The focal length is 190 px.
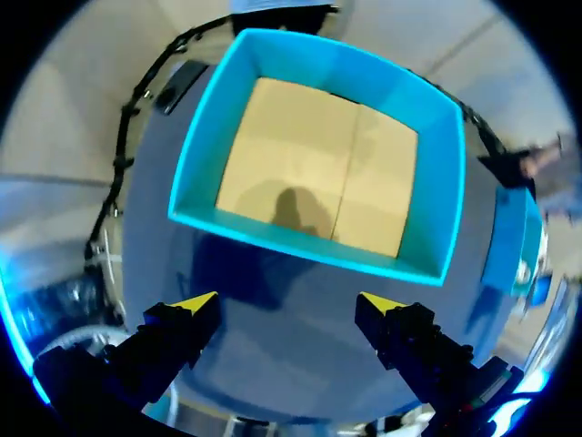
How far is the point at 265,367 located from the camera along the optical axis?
357mm

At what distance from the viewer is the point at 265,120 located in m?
0.315

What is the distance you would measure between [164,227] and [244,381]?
1.395 feet

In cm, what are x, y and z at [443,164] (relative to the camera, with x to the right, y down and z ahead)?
(25.9, -9.9, 23.6)

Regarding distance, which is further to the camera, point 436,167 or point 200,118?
point 436,167

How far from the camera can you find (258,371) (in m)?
0.358

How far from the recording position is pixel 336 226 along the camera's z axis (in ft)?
1.087

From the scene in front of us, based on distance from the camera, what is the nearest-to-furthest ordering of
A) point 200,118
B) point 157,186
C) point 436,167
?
point 200,118
point 436,167
point 157,186

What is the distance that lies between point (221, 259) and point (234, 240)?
4.5cm

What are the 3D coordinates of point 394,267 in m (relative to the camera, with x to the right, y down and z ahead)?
(0.140, 0.059, 0.225)

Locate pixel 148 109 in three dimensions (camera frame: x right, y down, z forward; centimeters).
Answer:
(-113.8, -91.5, 103.7)

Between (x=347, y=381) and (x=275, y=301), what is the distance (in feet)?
1.069

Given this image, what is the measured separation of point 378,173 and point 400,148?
81mm

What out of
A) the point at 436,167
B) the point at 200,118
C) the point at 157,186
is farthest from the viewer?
the point at 157,186

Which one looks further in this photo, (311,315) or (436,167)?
(311,315)

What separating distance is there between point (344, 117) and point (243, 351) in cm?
53.1

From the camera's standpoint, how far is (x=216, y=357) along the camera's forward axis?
1.161ft

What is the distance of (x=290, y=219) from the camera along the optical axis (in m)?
0.329

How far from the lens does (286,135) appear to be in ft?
1.044

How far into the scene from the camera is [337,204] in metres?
0.329

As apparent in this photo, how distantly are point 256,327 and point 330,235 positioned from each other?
0.774ft

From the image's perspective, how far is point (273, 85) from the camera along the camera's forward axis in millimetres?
309

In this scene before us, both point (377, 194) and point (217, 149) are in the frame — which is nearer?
point (217, 149)
